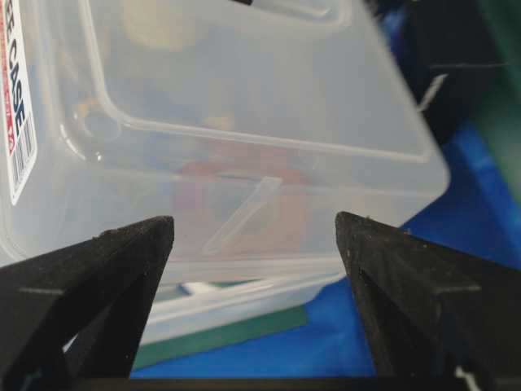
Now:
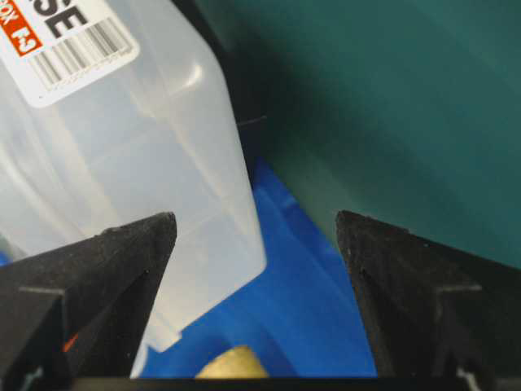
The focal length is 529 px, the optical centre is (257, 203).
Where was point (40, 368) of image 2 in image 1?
on the gripper
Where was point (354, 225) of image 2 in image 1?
on the gripper
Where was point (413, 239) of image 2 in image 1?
on the gripper
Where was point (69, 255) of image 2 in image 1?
on the gripper
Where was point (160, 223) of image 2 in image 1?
on the gripper
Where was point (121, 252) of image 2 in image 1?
on the gripper
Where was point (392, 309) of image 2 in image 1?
on the gripper
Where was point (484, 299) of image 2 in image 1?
on the gripper
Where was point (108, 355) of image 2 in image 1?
on the gripper
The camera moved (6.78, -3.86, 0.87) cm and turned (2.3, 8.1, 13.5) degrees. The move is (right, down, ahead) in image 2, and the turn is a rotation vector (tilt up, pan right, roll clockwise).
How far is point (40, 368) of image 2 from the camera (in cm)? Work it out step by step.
Same point in image 1: it moves with the camera, so can't triangulate
Depth ≈ 8.3 cm
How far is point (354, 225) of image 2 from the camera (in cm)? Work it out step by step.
Same point in image 1: it moves with the camera, so can't triangulate
Depth ≈ 13.6 cm
